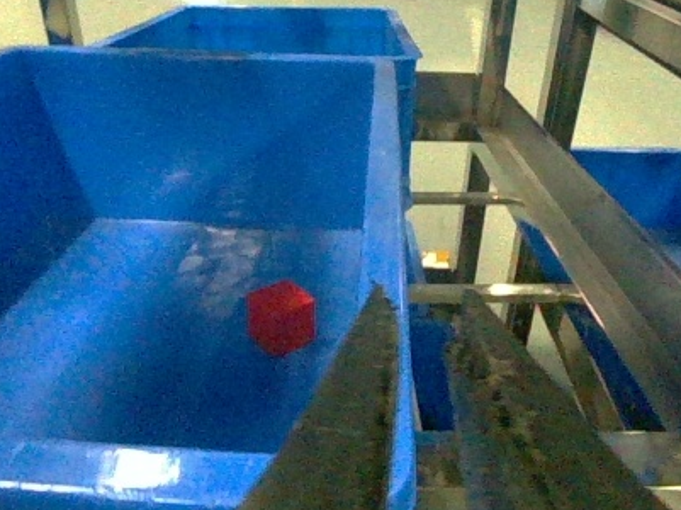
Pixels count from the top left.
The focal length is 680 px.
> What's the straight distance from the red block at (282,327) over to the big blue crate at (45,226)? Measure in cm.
Around 31.0 centimetres.
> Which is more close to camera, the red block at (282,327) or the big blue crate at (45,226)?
The red block, by the look of it.
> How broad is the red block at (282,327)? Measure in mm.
Around 48 millimetres, I'd say.
